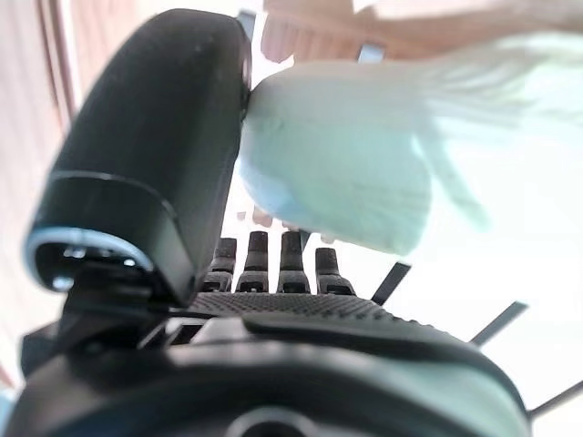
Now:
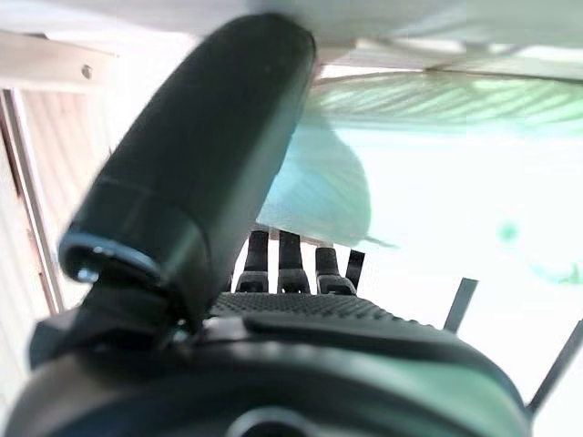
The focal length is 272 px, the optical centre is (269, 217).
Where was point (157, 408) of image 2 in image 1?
on the gripper
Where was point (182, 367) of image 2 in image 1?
on the gripper
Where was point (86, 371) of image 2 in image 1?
on the gripper
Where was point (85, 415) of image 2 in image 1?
on the gripper
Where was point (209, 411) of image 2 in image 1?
on the gripper
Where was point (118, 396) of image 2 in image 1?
on the gripper
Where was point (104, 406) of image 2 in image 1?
on the gripper
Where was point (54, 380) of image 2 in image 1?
on the gripper
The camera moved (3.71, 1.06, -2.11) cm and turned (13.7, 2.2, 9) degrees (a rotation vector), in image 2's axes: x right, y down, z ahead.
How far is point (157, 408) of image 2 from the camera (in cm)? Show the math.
Match in image 1: it moves with the camera, so can't triangulate
Estimated depth: about 4.2 cm
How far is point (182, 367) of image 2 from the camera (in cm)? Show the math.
Match in image 1: it moves with the camera, so can't triangulate
Estimated depth: about 4.6 cm
